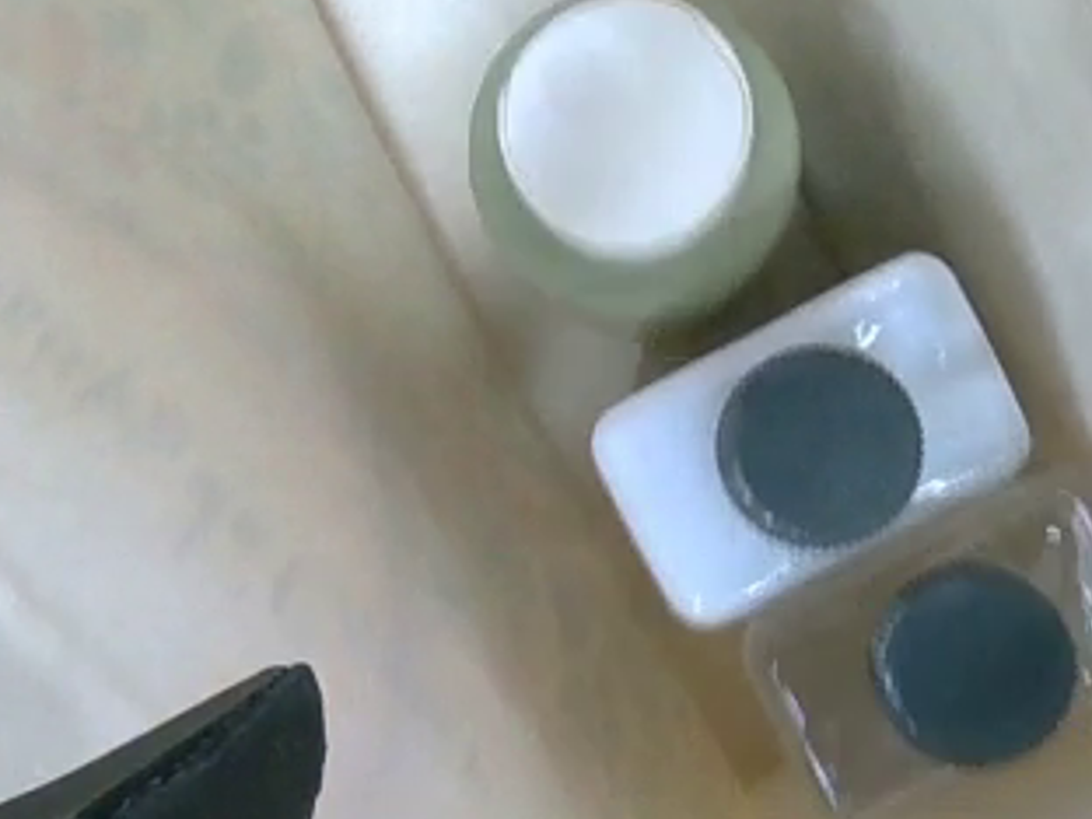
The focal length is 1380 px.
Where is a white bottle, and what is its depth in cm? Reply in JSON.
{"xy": [859, 411], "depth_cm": 23.5}
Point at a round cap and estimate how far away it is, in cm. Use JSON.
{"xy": [974, 663], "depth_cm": 24.0}
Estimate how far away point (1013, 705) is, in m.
0.24
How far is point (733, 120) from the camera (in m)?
0.25
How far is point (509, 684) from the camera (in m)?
0.28
